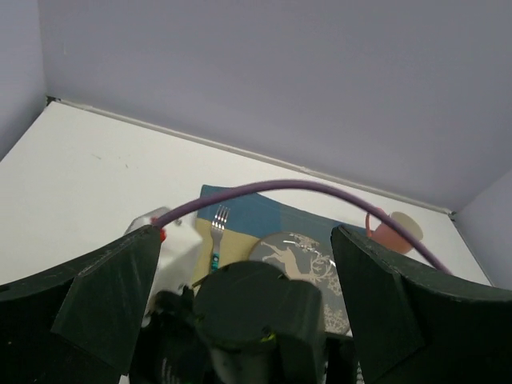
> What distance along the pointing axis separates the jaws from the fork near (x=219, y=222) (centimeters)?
24.7 cm
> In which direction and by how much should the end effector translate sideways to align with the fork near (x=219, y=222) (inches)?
2.5 in left
